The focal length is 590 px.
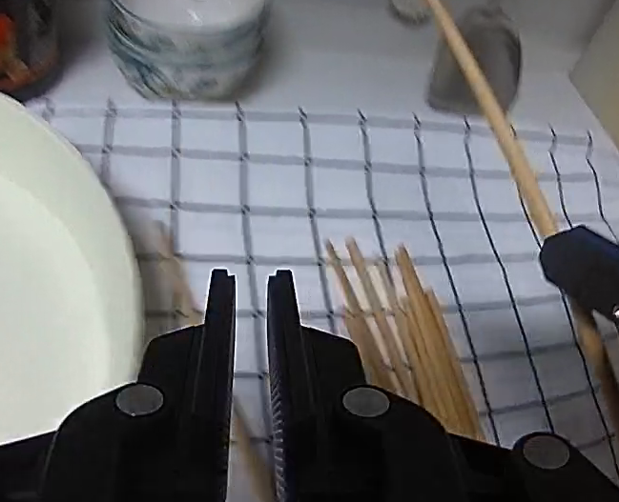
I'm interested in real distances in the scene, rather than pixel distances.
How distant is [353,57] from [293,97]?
9.6 cm

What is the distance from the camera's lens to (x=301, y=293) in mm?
371

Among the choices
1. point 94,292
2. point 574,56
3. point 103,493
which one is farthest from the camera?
point 574,56

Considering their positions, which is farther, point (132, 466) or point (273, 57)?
point (273, 57)

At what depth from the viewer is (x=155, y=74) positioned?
0.378 meters

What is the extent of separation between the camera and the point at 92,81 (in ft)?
1.391

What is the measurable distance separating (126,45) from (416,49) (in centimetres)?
29.7

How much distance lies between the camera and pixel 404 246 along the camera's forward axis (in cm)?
41.4

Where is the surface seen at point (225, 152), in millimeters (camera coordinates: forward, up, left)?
(401, 68, 58)

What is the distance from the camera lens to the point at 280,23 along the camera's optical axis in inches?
19.50

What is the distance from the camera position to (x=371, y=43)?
0.530m

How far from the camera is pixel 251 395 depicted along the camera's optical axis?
12.69 inches

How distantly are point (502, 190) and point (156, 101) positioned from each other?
28.6cm

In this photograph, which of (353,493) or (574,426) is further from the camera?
(574,426)

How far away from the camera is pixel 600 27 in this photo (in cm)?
56.9

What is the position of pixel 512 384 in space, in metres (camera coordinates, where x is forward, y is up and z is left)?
(0.372, -0.093, -0.136)

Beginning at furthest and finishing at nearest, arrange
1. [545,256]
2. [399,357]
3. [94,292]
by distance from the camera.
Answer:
[399,357] → [94,292] → [545,256]

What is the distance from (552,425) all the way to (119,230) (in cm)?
29.9

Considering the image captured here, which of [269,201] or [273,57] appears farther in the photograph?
[273,57]

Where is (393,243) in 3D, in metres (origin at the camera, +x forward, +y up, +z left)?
(0.412, 0.004, -0.059)

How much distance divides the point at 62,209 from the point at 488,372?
28.5 cm

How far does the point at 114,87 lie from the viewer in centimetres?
42.5
